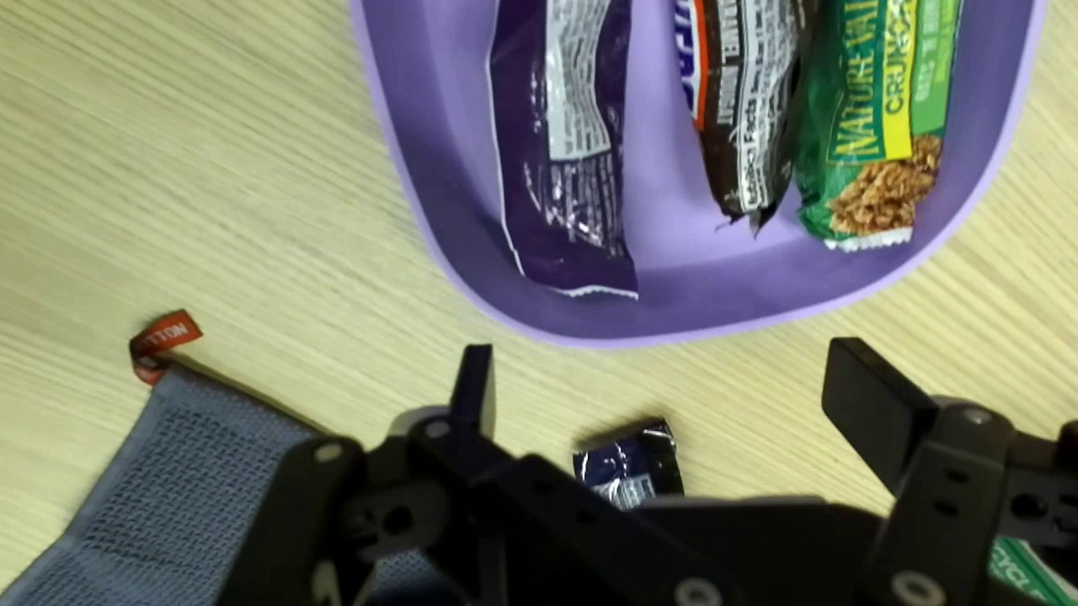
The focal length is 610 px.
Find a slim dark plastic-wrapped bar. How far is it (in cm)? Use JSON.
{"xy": [559, 47], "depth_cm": 15.9}
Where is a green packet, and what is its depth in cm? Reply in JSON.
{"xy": [881, 57], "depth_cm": 17.1}
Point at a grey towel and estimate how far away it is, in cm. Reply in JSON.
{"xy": [144, 550], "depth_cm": 28.5}
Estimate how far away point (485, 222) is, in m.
0.22
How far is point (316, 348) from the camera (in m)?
0.25
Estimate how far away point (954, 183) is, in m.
0.20
